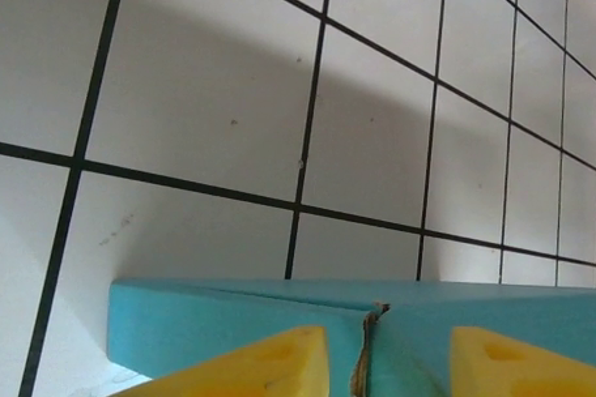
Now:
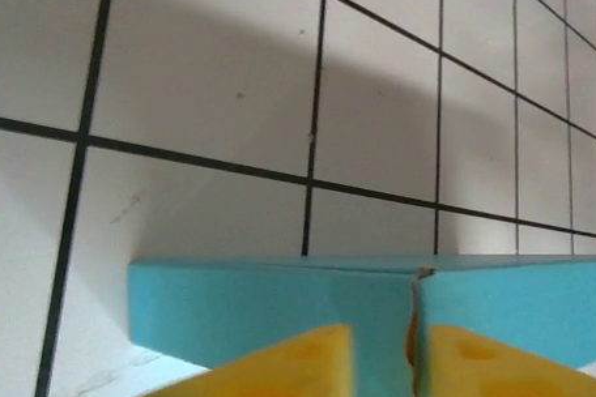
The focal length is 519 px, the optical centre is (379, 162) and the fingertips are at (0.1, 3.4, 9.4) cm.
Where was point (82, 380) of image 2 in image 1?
out of view
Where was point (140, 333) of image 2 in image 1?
[119, 352]
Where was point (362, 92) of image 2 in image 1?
[355, 118]
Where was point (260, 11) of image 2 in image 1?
[259, 38]
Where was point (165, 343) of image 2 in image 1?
[142, 362]
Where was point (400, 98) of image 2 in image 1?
[393, 124]
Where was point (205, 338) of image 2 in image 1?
[179, 358]
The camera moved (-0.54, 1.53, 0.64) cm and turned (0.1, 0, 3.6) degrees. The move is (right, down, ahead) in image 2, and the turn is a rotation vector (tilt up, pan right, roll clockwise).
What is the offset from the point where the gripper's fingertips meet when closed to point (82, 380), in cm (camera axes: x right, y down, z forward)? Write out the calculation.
Same point in image 1: out of view, so can't triangulate
Depth by eye ≈ 16.6 cm
Right of the camera ≈ -9.6 cm
Down from the camera ≈ 7.1 cm
Offset = (right, down, depth) - fingertips = (-9.6, 7.1, 16.6) - (0.1, 3.4, 9.4) = (-9.7, 3.7, 7.2) cm
Between the fingers? no
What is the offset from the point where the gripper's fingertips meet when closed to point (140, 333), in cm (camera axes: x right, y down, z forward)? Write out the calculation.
Same point in image 1: (119, 352)
Lens distortion: small
Without the rotation = (119, 352) rotated by (-0.1, 0, -3.6) degrees = (131, 369)
Shift in y = 369 - 333 = 36 px
Pixels from centre = 369 - 162 = 207 px
Depth = (focal length * move down - pixels from centre * move ahead) / shift = (519 * 1.53 - 207 * 0.64) / 36 = (794.07 - 132.48) / 36 = 661.59 / 36 = 18.4 cm
Right of the camera = (x - centre x) * depth / focal length = (140 - 379) * 18.4 / 519 = -8.5 cm
Down from the camera = (y - centre y) * depth / focal length = (333 - 162) * 18.4 / 519 = 6.1 cm
Offset = (right, down, depth) - fingertips = (-8.5, 6.1, 18.4) - (0.1, 3.4, 9.4) = (-8.6, 2.7, 9.0) cm
Between the fingers? no
